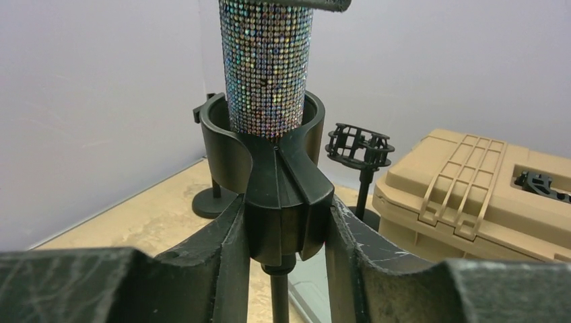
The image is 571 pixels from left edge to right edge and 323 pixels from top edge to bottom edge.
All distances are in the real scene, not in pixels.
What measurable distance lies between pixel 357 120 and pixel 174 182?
0.473 metres

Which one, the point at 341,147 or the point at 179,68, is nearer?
the point at 341,147

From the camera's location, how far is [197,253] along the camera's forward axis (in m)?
0.077

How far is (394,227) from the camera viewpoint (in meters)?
0.382

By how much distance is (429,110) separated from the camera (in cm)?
60.8

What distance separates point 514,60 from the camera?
1.685 feet

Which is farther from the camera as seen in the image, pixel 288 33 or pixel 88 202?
pixel 88 202

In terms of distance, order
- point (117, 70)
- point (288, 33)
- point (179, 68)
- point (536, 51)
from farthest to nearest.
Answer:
point (179, 68) > point (117, 70) > point (536, 51) > point (288, 33)

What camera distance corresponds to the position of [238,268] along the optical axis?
3.3 cm

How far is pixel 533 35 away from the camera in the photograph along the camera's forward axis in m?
0.490

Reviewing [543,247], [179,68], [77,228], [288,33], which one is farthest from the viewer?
[179,68]

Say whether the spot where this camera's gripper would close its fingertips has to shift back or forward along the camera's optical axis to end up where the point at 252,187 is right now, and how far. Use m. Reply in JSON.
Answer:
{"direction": "back", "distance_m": 0.035}

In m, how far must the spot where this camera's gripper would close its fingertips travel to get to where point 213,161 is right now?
0.048

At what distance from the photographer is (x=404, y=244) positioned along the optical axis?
385 millimetres

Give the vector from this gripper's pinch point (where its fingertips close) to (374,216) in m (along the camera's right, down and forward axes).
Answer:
(0.173, 0.078, 0.449)

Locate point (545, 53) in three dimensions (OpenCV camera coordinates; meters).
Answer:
(0.433, -0.191, 0.491)

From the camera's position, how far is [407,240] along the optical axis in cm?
37.9

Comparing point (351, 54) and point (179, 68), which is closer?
point (351, 54)

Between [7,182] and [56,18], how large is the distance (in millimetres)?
302

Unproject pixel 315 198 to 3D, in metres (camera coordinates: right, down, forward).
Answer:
(0.009, 0.012, 0.108)

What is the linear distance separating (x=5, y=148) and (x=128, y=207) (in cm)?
22.6

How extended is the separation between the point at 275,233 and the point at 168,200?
2.062ft

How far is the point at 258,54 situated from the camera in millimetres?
116

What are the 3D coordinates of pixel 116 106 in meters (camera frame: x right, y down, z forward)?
(-0.389, -0.131, 0.645)

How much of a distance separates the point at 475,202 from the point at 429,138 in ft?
0.561

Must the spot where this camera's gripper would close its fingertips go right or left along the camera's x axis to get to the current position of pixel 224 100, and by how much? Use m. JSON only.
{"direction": "left", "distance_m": 0.035}

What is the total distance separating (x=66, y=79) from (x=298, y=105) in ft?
1.998
